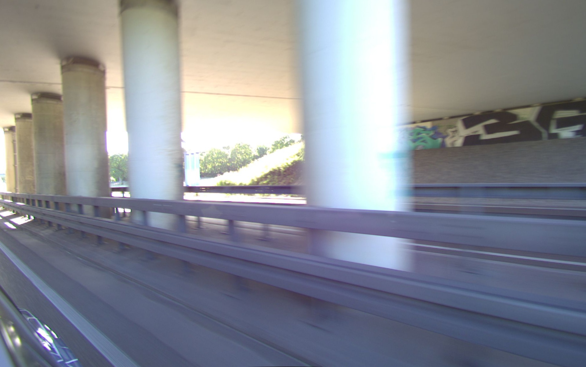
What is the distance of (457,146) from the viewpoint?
76.1 ft

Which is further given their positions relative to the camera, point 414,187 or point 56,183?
point 414,187

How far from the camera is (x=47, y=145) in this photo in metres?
13.6

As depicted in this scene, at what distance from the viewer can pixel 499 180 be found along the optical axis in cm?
396

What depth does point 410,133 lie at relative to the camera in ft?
86.4

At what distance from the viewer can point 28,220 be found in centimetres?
1332

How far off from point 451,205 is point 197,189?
283 inches

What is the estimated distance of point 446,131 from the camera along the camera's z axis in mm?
24519

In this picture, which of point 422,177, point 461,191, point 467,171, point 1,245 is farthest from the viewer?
point 422,177

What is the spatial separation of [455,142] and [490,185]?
22757mm

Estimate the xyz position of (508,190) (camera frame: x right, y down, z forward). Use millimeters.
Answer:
(2866, 98, 3976)

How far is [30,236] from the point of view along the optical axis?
955 cm

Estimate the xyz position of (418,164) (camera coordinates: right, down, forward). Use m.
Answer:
(9.96, -1.36, 23.36)

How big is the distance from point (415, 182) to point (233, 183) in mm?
17606

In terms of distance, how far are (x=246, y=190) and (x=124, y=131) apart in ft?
9.77

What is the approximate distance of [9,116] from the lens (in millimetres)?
17484

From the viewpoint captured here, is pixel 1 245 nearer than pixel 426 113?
Yes

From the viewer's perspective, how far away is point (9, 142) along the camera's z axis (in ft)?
67.2

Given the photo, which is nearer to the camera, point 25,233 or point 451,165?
point 25,233

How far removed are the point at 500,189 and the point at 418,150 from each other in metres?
22.6

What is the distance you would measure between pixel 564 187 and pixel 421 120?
24.6 m

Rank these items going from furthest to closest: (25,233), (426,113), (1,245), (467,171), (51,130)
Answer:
(426,113)
(467,171)
(51,130)
(25,233)
(1,245)

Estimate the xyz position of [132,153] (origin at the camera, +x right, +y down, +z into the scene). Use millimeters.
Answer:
(-3405, -624, 6649)
